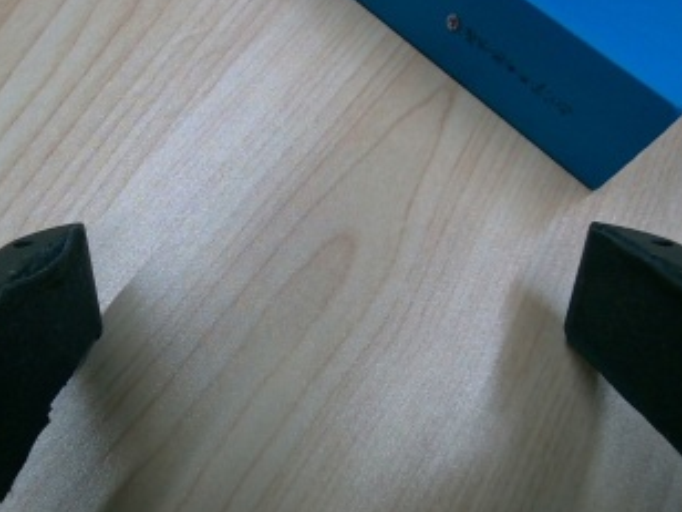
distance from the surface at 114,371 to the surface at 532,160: 101 millimetres.
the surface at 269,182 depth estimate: 107 millimetres.
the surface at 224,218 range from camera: 103 millimetres.
